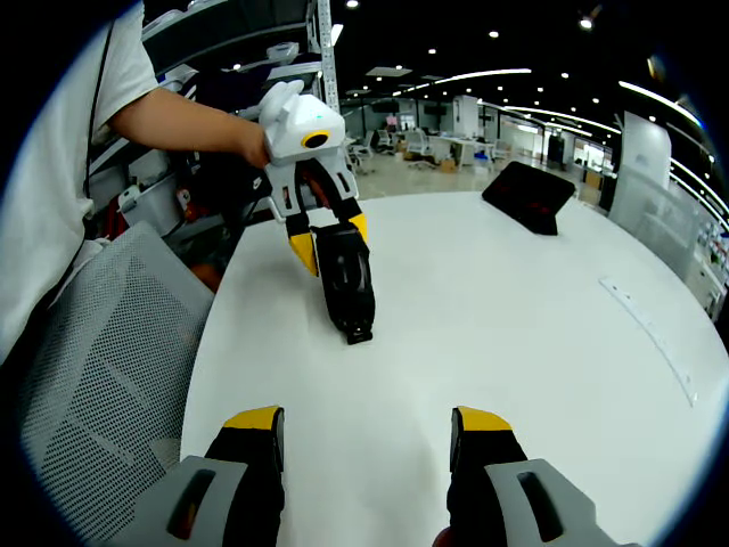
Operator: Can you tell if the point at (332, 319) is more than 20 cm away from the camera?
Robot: yes
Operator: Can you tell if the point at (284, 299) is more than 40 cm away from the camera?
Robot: no
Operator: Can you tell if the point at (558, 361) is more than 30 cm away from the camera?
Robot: no
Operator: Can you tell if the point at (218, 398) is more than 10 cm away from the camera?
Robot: yes
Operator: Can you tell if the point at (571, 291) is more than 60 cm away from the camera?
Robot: no
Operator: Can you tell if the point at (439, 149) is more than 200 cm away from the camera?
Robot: yes
